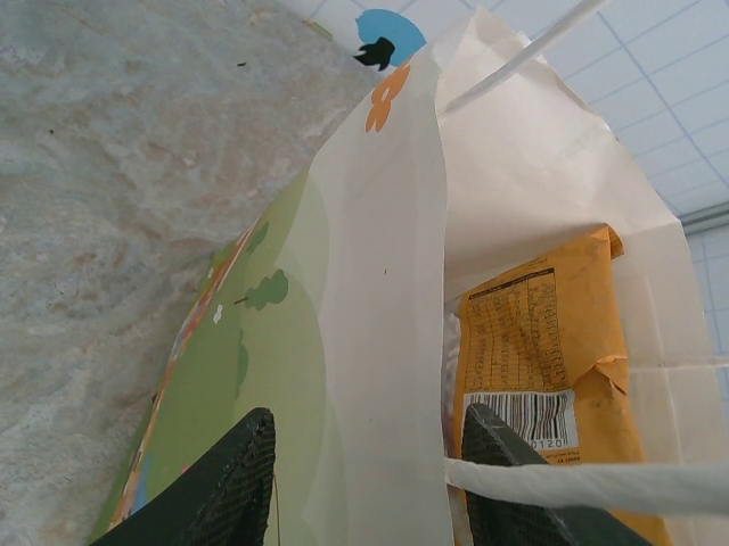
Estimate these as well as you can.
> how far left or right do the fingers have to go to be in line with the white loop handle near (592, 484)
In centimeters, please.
Right 2.9cm
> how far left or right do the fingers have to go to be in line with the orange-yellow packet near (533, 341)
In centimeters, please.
Right 7.1cm
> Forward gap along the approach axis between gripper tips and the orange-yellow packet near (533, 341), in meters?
0.087m
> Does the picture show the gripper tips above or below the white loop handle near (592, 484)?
Above
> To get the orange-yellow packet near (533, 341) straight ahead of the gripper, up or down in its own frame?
Down
